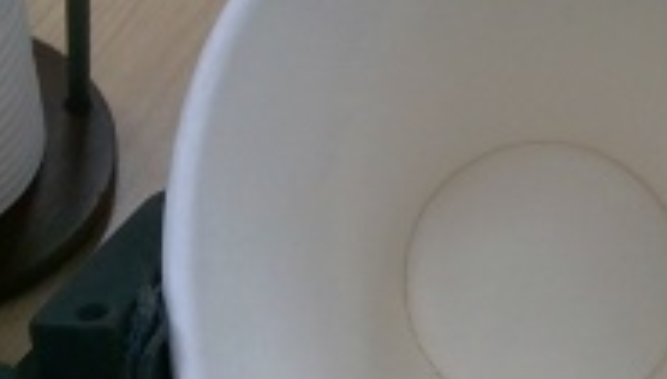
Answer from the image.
What's the camera depth reading for pixel [124, 92]?

28.8 cm

distance from the cup at [578, 250] to pixel [593, 153]?

1.5 cm

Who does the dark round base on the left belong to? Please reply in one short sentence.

I can't tell from the photo who owns it.

what is the distance from camera to pixel [603, 305] minus the distance to pixel [268, 348]

2.6 cm

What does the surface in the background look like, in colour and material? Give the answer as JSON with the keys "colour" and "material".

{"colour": "light brown", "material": "wood or wood-look"}

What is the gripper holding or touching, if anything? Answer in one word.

Cup

Tell me the distance from the camera to the cup at [578, 250].

10.9 cm

